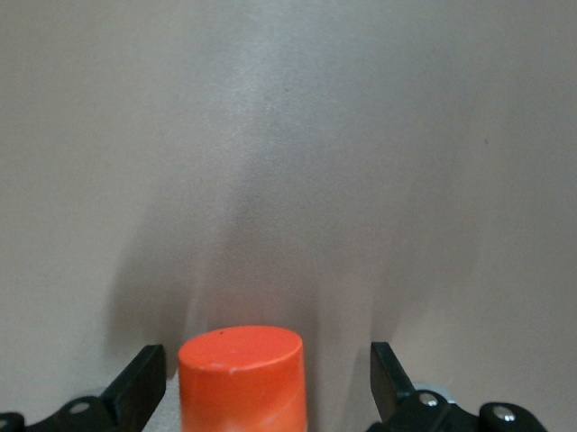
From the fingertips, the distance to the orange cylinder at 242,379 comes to 5.1 centimeters.
